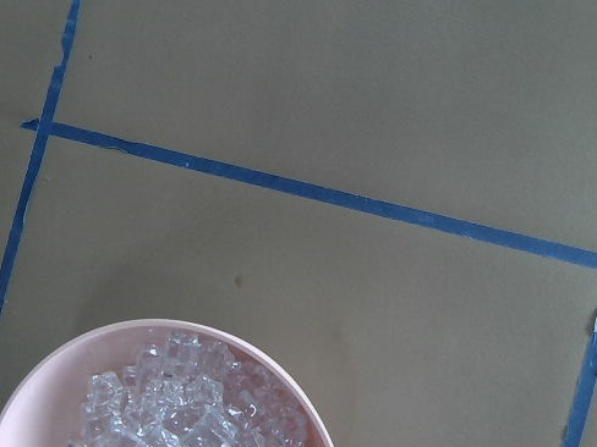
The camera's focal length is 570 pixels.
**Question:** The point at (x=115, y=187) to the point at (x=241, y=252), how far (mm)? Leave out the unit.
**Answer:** 104

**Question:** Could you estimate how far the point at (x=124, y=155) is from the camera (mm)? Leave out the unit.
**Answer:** 404

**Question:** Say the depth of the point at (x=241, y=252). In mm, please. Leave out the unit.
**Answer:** 393

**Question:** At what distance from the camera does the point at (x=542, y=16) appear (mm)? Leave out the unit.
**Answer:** 379

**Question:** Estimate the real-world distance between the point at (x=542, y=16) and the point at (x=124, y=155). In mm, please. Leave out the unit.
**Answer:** 300

